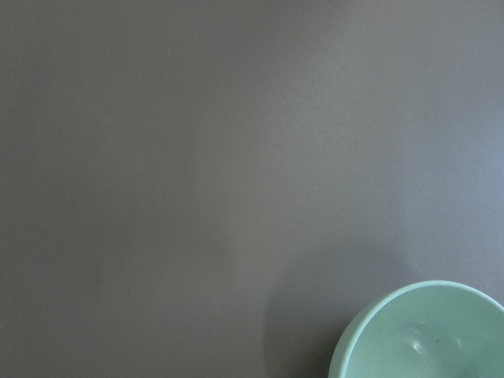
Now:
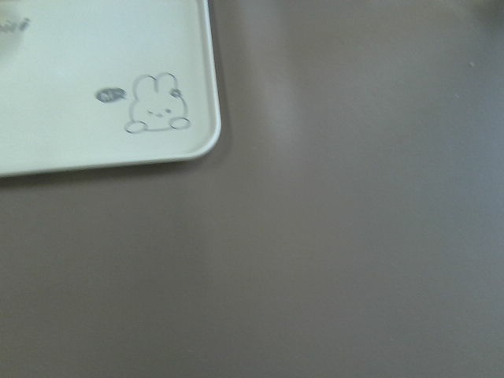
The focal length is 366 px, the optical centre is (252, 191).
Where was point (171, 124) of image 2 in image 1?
out of view
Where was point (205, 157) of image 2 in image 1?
out of view
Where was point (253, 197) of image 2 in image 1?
out of view
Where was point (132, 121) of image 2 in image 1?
out of view
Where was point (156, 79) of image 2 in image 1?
out of view
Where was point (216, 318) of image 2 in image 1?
out of view
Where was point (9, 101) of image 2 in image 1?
out of view
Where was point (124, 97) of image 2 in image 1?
out of view
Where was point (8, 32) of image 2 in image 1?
out of view
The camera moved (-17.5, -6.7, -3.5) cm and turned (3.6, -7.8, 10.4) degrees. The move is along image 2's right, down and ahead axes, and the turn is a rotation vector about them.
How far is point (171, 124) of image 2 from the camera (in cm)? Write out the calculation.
Same point in image 1: out of view, so can't triangulate
Depth ≈ 33.7 cm
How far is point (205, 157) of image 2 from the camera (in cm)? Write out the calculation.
Same point in image 1: out of view, so can't triangulate
Depth ≈ 32.9 cm
